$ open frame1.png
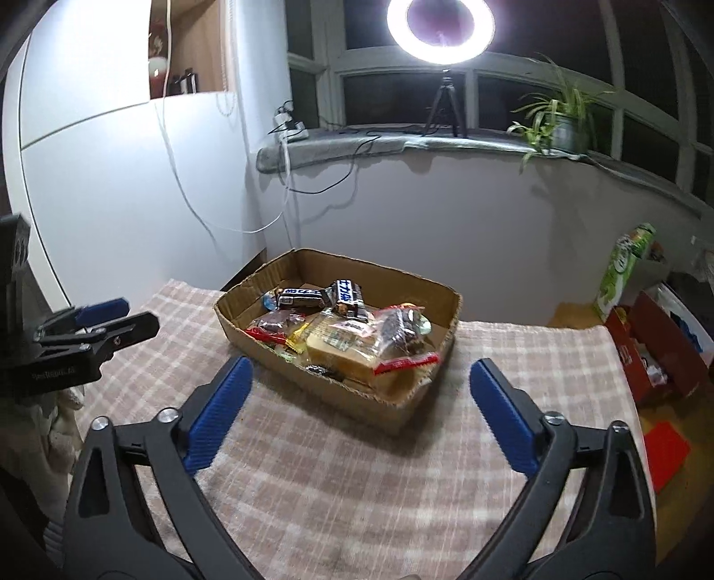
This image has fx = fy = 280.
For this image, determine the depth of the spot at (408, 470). 19.4 cm
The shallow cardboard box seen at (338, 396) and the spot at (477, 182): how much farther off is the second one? 37.9 cm
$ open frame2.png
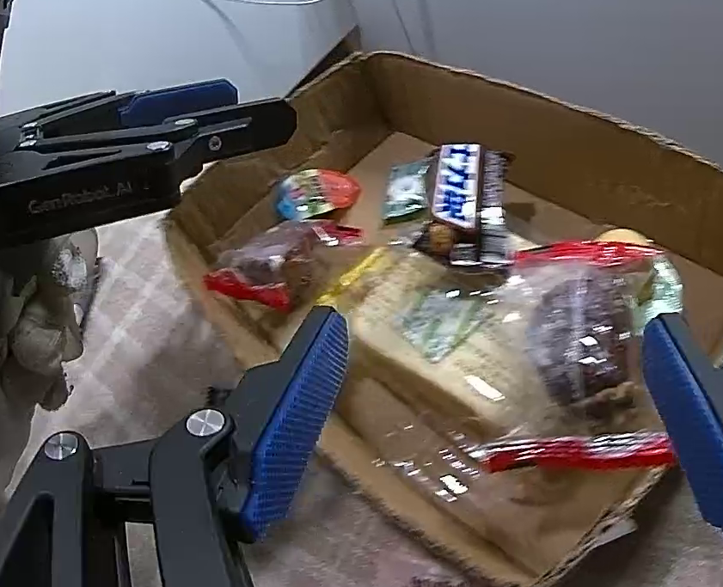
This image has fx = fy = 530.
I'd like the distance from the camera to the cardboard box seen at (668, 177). 19.2 cm
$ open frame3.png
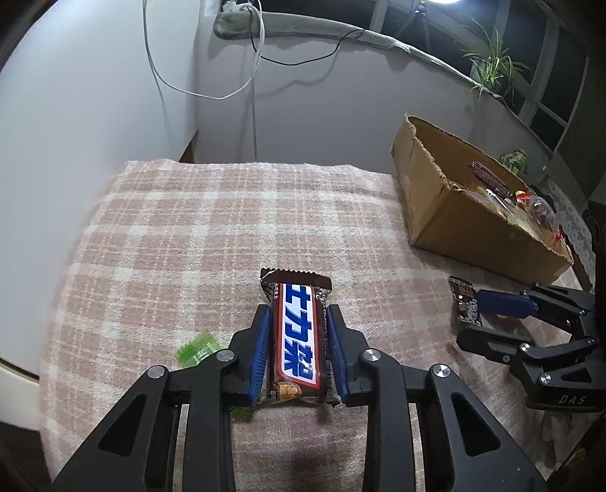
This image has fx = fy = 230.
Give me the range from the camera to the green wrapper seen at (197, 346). 10.4 cm
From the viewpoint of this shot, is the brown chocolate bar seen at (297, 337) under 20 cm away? yes
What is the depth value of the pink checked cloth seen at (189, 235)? 15.0 cm
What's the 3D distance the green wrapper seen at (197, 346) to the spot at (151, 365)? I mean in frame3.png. 3.1 cm
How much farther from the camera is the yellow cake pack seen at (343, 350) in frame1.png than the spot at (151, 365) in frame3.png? 17.6 cm
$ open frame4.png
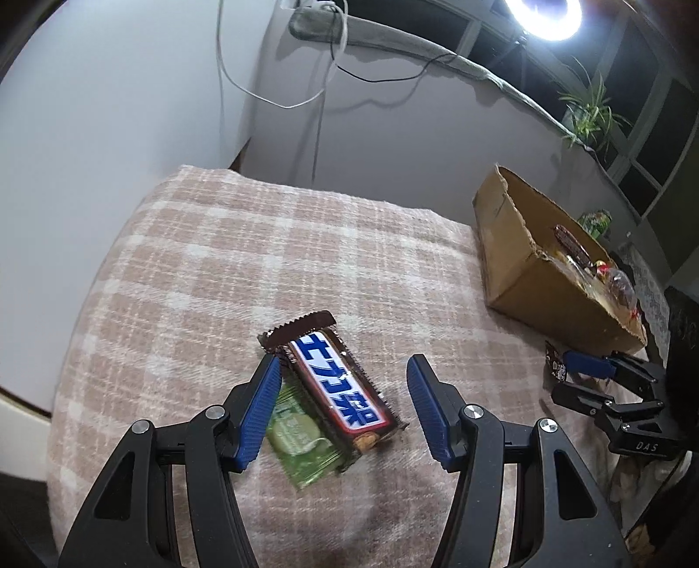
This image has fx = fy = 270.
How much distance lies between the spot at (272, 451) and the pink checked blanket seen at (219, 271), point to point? 10.5 cm
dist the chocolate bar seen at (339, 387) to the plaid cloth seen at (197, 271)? 10.6 cm
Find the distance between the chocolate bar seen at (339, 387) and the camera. 11.0 cm
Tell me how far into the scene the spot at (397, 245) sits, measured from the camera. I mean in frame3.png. 17.4 cm
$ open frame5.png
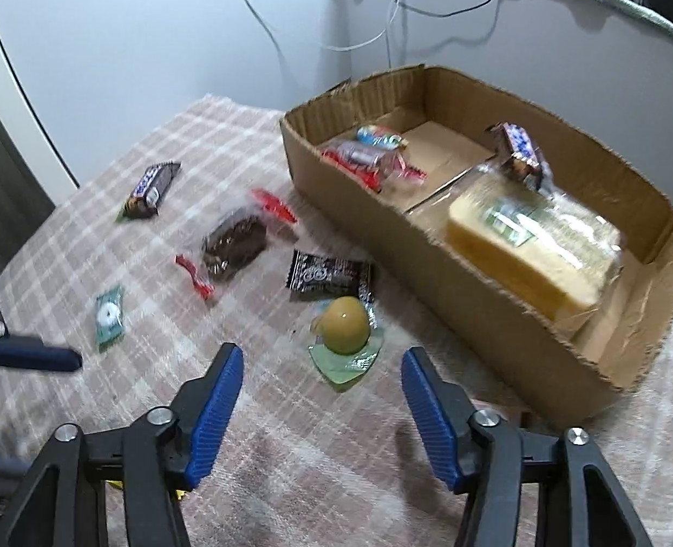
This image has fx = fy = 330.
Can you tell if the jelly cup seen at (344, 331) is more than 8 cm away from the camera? yes
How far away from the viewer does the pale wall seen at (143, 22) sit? 28.9 cm
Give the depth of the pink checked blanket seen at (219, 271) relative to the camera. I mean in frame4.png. 14.8 cm
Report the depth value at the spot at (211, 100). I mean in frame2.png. 24.0 cm
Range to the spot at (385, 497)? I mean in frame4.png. 9.8 cm
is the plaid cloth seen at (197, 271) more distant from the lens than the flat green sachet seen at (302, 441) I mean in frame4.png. yes
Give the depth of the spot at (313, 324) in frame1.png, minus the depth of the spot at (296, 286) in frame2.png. 4.8 cm
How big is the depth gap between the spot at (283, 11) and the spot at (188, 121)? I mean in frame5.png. 8.8 cm
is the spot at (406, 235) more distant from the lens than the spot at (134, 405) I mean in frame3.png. yes
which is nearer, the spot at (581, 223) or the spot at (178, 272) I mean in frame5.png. the spot at (581, 223)
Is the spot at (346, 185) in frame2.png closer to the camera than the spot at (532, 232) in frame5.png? no
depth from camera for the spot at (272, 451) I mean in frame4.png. 10.2 cm
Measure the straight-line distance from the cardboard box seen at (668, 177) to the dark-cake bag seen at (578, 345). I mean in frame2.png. 10.5 cm
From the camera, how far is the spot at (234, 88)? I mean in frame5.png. 47.5 cm
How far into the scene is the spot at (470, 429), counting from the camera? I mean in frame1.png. 21.9 cm
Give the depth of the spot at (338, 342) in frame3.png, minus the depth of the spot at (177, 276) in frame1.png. -45.1 cm
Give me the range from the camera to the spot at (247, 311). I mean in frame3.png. 12.6 cm
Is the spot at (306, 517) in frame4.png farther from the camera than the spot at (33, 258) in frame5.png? no
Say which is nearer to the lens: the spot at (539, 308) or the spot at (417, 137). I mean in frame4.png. the spot at (539, 308)
